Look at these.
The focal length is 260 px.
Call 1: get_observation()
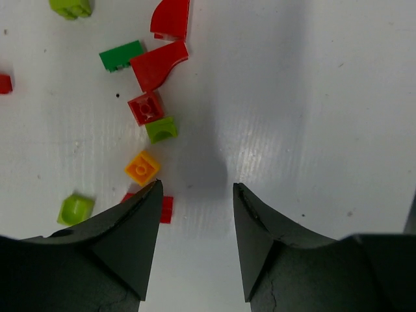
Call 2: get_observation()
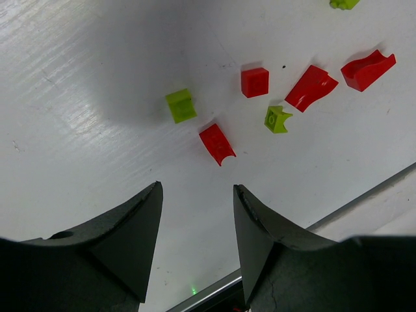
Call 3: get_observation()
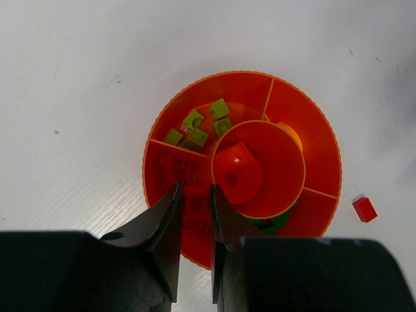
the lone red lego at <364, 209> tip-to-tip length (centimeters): 3
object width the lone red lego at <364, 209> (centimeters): 2
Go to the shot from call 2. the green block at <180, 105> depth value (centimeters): 17
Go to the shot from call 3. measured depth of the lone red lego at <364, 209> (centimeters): 29
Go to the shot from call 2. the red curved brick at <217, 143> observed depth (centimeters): 19
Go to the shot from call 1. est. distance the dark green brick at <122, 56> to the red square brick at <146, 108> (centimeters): 3
